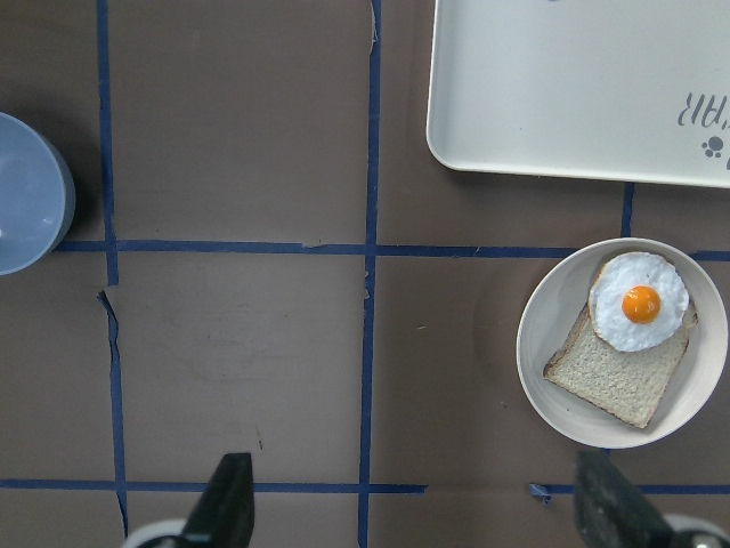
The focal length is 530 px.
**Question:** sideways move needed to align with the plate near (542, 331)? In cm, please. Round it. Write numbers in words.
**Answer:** right by fifteen centimetres

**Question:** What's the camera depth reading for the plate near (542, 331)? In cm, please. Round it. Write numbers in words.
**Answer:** fifty centimetres

